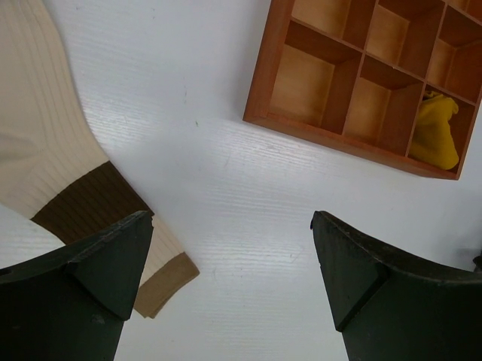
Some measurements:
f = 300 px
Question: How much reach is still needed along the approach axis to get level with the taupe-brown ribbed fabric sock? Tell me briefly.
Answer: 7.7 cm from the fingertips.

